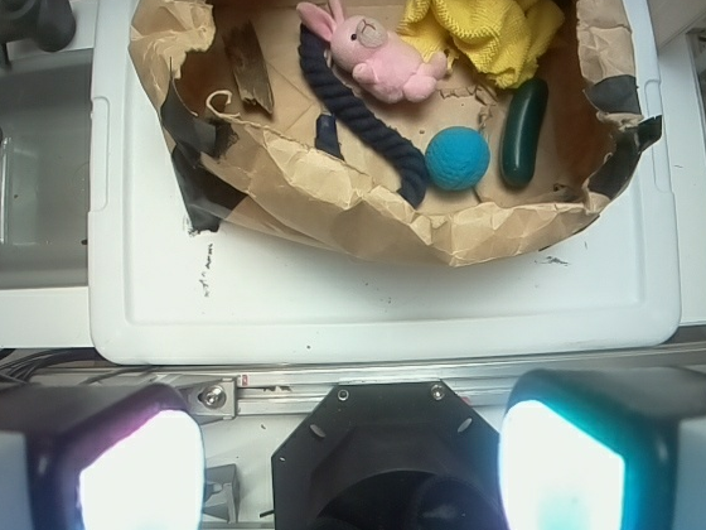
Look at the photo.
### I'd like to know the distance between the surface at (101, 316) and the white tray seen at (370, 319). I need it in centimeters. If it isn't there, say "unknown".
~18.6 cm.

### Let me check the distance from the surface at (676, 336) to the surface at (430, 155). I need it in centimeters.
~22.2 cm.

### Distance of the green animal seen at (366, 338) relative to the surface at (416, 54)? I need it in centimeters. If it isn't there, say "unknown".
unknown

